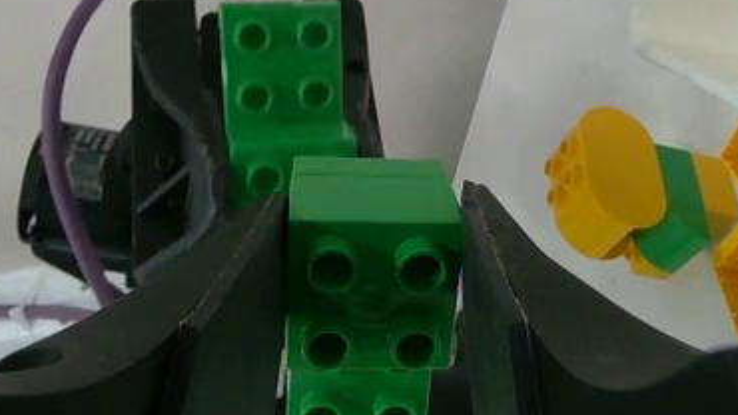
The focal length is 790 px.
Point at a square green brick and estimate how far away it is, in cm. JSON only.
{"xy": [278, 46], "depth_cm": 20.3}
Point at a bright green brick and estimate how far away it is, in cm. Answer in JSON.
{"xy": [673, 242], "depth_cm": 33.8}
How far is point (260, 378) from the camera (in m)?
0.112
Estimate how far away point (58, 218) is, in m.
0.336
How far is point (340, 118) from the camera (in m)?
0.211
